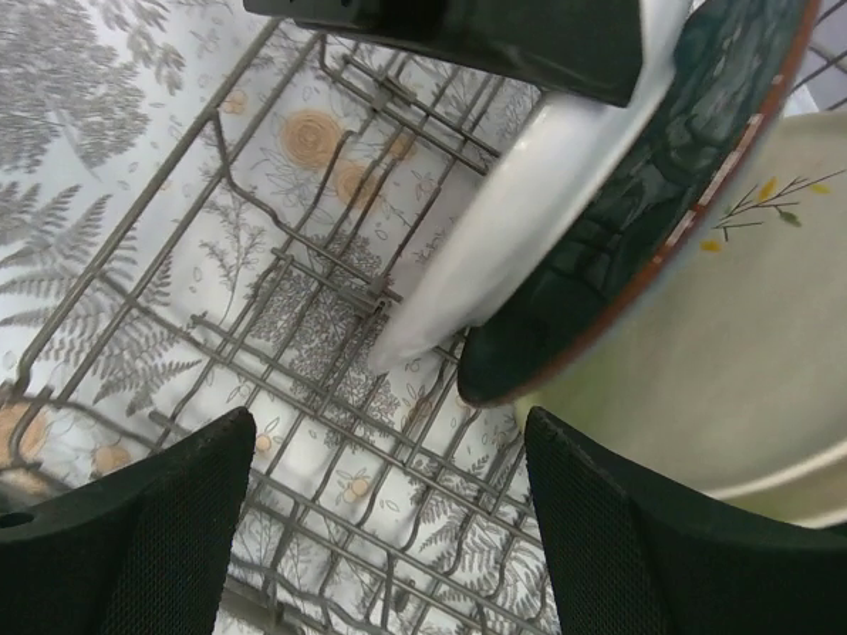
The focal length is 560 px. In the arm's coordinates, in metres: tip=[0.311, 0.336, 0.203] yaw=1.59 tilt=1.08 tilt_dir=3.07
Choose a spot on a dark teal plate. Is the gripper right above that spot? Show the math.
Dark teal plate: at (741, 49)
Going straight down, the gripper lands at: (340, 439)
Gap right in the image ≈ 0.104 m
Gap up in the image ≈ 0.111 m
Image right, in the arm's axes = (cos(yaw), sin(yaw)) = (cos(1.59), sin(1.59)) = (-0.019, 1.000)
Image up, in the arm's axes = (-sin(yaw), cos(yaw)) = (-1.000, -0.019)
Move = gap right × image right + gap up × image up = 0.104 × (-0.019, 1.000) + 0.111 × (-1.000, -0.019) = (-0.113, 0.102) m
Target = tip + move = (0.311, 0.336) + (-0.113, 0.102) = (0.198, 0.438) m
Distance to move = √((-0.113)² + 0.102²) = 0.152 m
Lined up (within 0.02 m)? 0.152 ≥ 0.02, so no
